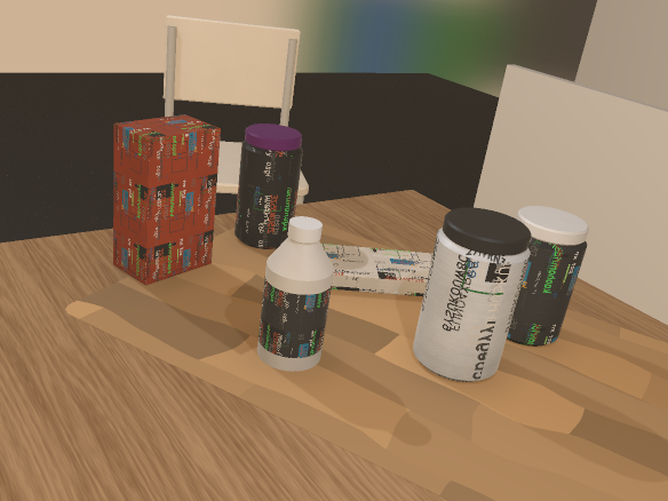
What's the depth to the box near x=164, y=196, in inches? Answer in JSON.

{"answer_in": 28.8}

Estimate the distance between the camera and the jar near x=547, y=273. Report lengths in inches. Answer in JSON.

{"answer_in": 28.0}

Check whether the distance from the camera to pixel x=363, y=308 exceeds 60 inches. Answer in JSON.

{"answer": false}

Judging from the image, how far is the box near x=164, y=196 from the jar near x=547, y=273, in inches? Answer in JSON.

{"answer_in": 16.0}

From the camera's point of view, is pixel x=70, y=211 or pixel x=60, y=333 farther away? Answer in JSON.

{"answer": "pixel x=70, y=211"}

Would pixel x=173, y=224 be farther from the viewpoint than pixel x=305, y=342? Answer in JSON.

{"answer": true}

How far is it from pixel x=305, y=342 over to pixel x=70, y=211, in inches? Answer in JSON.

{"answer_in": 93.8}

Check which of pixel x=460, y=486 and pixel x=287, y=97 is farther from the camera. Answer in JSON.

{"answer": "pixel x=287, y=97"}

